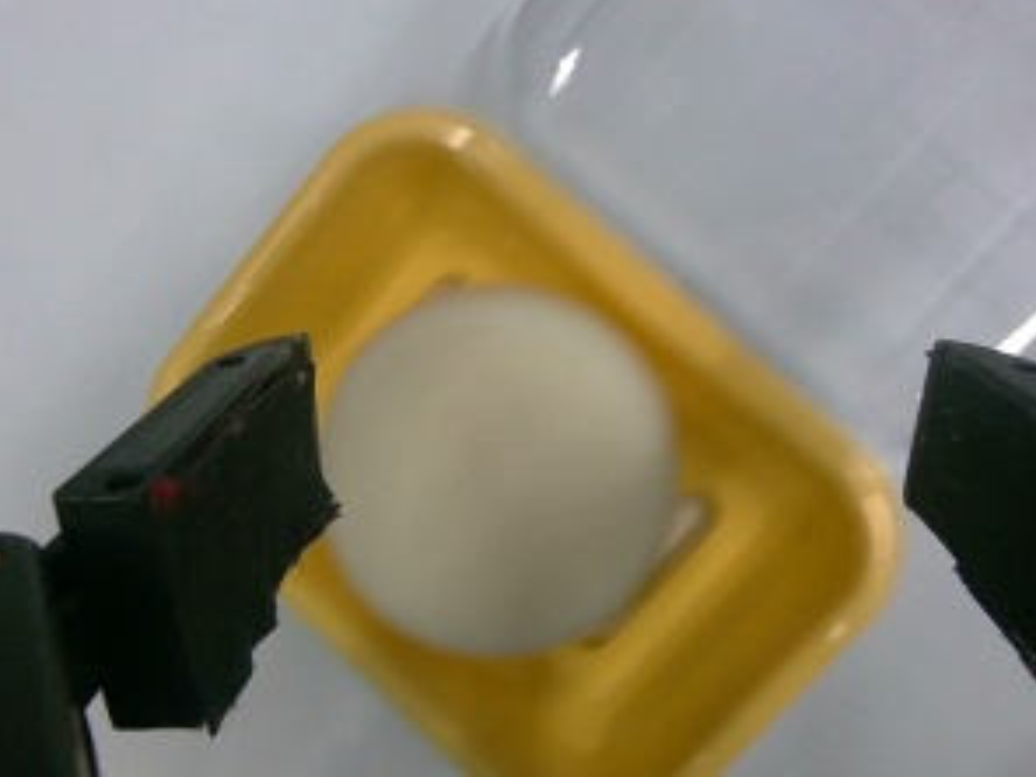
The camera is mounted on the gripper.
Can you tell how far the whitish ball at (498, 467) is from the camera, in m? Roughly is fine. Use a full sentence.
Looking through the camera, the whitish ball at (498, 467) is about 0.13 metres away.

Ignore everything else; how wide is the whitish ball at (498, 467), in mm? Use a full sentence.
Edge to edge, the whitish ball at (498, 467) spans 65 millimetres.

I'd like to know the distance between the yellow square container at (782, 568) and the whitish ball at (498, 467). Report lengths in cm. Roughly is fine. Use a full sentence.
The distance separating the yellow square container at (782, 568) and the whitish ball at (498, 467) is roughly 7 centimetres.

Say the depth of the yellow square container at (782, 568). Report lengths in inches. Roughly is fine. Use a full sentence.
The yellow square container at (782, 568) appears at a camera distance of 6 inches.

